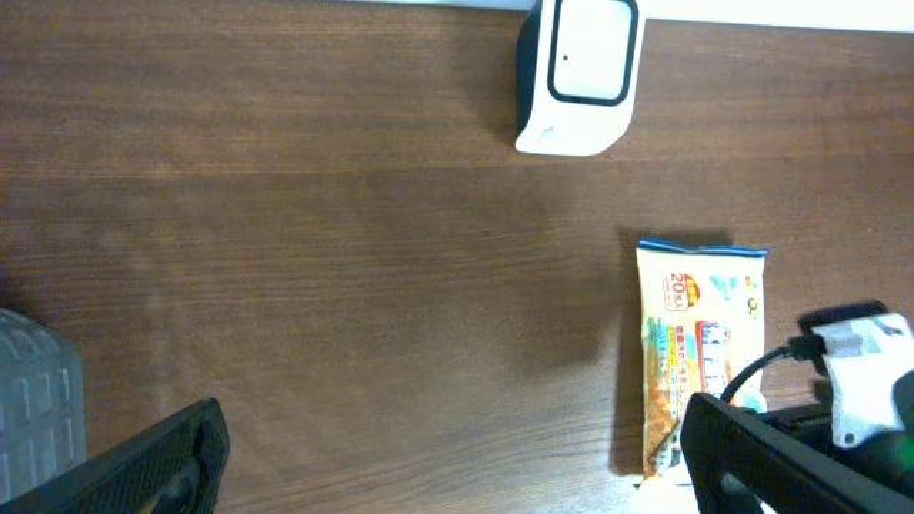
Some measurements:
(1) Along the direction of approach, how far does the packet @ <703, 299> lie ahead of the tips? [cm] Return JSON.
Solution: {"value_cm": 30.7}
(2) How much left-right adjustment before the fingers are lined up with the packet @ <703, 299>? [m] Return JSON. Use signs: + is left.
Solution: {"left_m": -0.232}
